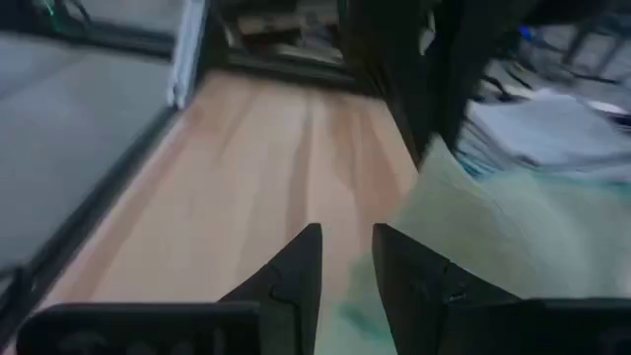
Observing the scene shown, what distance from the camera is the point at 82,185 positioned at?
0.239m

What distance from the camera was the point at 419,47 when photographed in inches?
5.14

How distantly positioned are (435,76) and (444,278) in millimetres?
101

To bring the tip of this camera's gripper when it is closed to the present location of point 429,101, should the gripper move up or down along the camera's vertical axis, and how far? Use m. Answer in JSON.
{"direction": "up", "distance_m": 0.052}

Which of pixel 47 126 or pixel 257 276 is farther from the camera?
pixel 47 126

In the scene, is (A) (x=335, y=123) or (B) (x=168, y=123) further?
(A) (x=335, y=123)

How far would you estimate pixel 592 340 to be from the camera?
0.036m

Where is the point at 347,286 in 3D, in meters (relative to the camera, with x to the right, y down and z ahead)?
(0.020, 0.072, 0.215)

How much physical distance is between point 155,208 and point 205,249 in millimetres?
55

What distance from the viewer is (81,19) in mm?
440

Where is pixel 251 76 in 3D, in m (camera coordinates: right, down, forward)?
(-0.091, -0.143, 0.444)

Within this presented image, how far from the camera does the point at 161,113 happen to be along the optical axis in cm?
33.2

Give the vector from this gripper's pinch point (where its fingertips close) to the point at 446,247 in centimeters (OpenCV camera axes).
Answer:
(4.7, 1.2, 3.3)

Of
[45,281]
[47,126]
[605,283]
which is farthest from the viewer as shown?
[47,126]

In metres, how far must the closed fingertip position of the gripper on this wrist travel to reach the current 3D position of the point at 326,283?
0.117

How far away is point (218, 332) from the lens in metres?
0.036

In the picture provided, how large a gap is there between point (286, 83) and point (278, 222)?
26.2 centimetres

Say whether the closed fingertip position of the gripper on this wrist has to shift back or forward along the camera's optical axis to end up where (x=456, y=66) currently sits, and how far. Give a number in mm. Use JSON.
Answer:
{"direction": "forward", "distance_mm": 23}

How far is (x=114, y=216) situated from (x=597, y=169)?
451mm

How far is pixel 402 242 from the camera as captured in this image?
3.47 inches

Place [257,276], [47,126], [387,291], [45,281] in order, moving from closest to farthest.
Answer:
[257,276] → [387,291] → [45,281] → [47,126]

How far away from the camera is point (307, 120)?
1.238 feet

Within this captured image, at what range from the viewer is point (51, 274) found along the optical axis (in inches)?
7.24

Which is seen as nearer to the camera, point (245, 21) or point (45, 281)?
point (245, 21)

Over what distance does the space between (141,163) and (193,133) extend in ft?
0.204

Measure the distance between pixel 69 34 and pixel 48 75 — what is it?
0.110 metres

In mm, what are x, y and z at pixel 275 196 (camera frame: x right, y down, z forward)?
(-35, 14, 269)
